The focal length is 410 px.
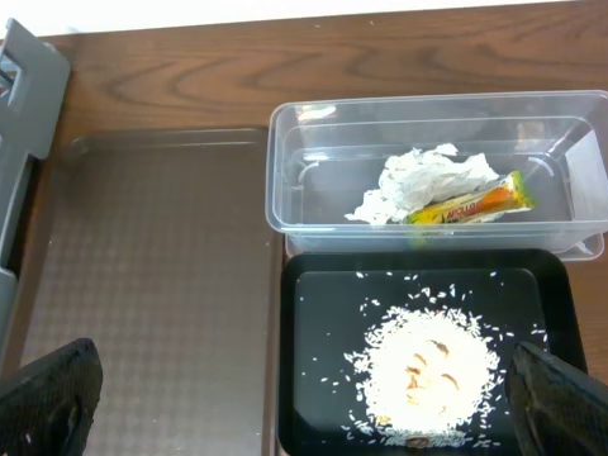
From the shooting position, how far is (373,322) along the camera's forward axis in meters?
0.418

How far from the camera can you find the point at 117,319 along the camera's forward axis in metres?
0.445

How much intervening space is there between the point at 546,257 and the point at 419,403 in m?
0.184

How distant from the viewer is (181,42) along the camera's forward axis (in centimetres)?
57.2

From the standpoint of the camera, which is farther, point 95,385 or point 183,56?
point 183,56

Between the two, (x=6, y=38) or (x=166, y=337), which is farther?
(x=6, y=38)

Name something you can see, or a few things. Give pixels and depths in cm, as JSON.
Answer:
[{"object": "wrapper", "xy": [473, 204], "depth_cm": 42.9}, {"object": "black tray", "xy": [314, 355], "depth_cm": 41.3}]

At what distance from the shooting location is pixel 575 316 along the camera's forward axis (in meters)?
0.367

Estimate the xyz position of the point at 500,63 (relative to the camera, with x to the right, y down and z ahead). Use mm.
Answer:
(245, -204, 509)

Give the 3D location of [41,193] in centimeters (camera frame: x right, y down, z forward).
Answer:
(-33.1, -4.4, 50.9)

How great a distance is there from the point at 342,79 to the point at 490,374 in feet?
1.237

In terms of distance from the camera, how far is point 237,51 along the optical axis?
557 mm

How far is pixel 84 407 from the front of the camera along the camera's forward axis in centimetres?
8.9

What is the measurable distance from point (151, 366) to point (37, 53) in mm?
422

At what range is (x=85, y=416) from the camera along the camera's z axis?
0.090 m

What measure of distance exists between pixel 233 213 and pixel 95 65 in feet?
1.049

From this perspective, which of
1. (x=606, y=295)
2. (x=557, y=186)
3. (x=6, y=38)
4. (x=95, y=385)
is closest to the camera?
(x=95, y=385)

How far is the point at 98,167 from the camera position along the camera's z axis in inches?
20.22
